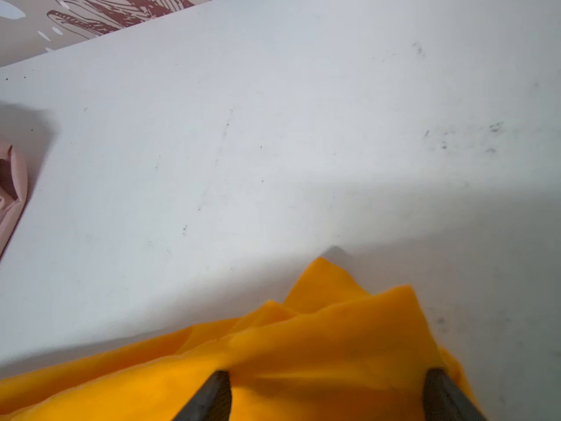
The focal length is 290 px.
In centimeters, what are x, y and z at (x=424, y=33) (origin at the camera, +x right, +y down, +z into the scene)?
(7.0, -8.1, 13.4)

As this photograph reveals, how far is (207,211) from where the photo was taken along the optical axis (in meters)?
0.17

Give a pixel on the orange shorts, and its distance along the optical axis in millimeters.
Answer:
(273, 389), 102 millimeters

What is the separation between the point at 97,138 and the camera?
0.27 m

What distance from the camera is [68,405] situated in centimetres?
13.7

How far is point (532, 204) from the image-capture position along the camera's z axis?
0.09 metres

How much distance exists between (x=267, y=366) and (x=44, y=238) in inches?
9.37

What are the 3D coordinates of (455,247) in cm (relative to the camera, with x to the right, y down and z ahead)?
(6.5, 1.3, 10.0)

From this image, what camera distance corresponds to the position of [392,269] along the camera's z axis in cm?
11.0

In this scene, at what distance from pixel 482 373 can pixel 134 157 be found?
9.31 inches

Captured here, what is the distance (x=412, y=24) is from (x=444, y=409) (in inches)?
6.07

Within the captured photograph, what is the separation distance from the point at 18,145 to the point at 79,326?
0.24 m

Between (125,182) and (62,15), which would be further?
(62,15)

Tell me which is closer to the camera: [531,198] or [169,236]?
[531,198]

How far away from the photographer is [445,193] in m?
0.11

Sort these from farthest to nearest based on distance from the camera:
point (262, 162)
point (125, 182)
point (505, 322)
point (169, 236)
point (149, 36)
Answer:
1. point (149, 36)
2. point (125, 182)
3. point (169, 236)
4. point (262, 162)
5. point (505, 322)

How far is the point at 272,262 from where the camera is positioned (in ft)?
0.46

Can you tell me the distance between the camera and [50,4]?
345 millimetres
